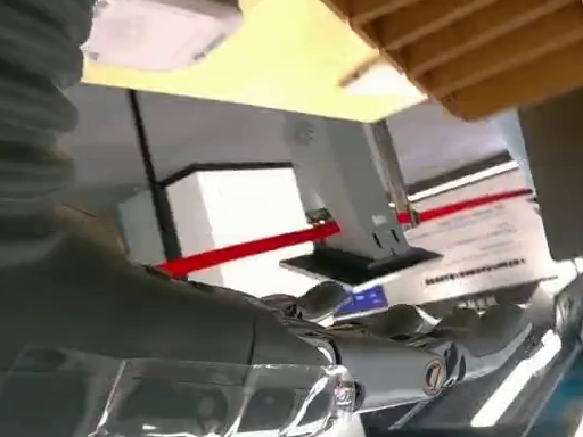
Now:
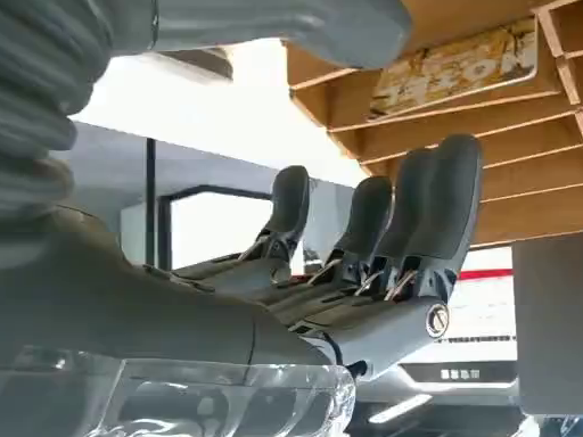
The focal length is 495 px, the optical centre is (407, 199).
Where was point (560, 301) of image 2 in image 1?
[572, 158]
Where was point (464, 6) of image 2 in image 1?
out of view
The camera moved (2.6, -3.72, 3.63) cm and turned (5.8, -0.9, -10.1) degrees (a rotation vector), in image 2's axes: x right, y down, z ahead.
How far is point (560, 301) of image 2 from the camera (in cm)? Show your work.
Match in image 1: (572, 158)
Lens distortion: small
With the camera's turn undone = (572, 158) rotated by (-5.8, 0.9, 10.1) degrees = (581, 238)
Shift in y = 238 - 301 = -63 px
Pixels from centre = 238 - 199 = 39 px
Depth = (focal length * move down - pixels from centre * move ahead) / shift = (495 * (-3.72) - 39 * 3.63) / (-63) = (-1841.4 - 141.57) / (-63) = -1982.97 / (-63) = 31.5 cm
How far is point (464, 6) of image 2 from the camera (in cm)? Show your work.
Match in image 1: out of view, so can't triangulate
Depth ≈ 16.7 cm
